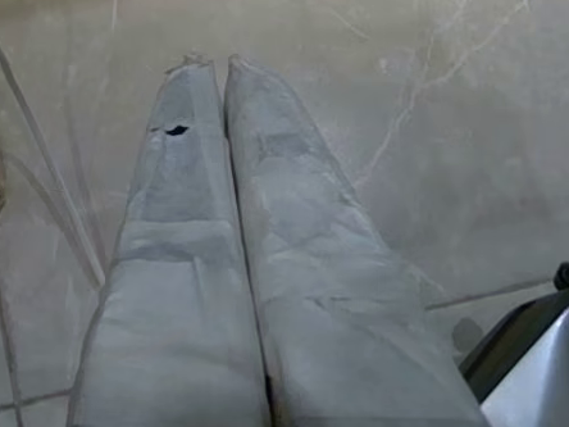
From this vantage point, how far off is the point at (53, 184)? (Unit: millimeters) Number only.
652
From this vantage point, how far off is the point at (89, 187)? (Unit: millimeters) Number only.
657
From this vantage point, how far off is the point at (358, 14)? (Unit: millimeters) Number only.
716
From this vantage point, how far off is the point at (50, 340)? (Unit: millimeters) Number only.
634
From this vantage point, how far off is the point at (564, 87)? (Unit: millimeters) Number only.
737
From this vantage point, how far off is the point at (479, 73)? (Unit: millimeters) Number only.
727
